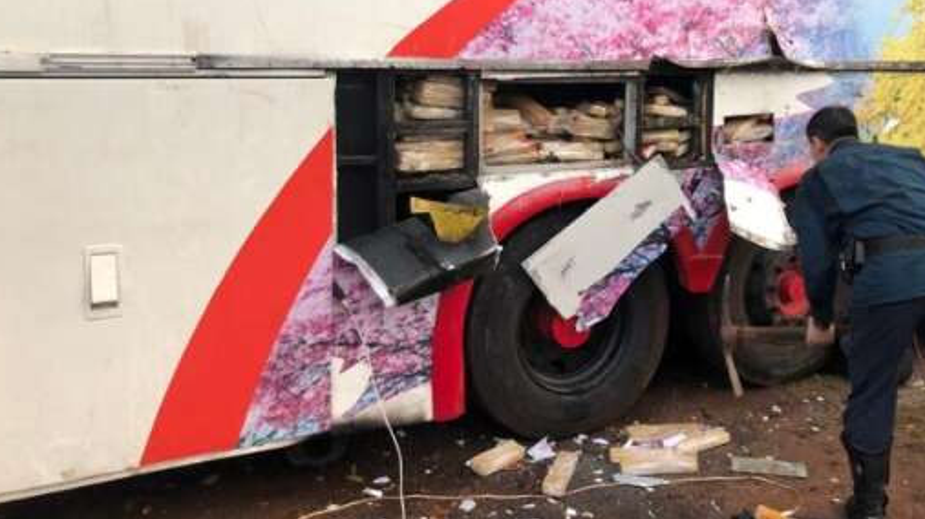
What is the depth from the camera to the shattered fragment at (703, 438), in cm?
420.3
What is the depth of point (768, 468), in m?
4.016
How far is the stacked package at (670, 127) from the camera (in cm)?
420.3
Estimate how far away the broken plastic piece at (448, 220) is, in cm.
343.8
